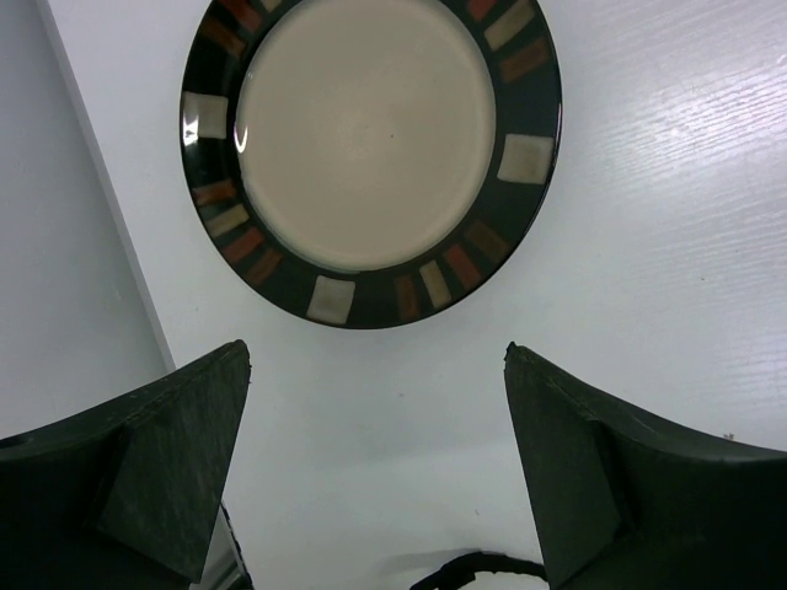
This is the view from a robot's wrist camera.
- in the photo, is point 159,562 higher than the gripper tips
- no
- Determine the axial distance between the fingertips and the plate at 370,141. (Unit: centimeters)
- 16.8 centimeters
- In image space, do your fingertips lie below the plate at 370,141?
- yes
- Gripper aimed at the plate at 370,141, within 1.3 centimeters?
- no
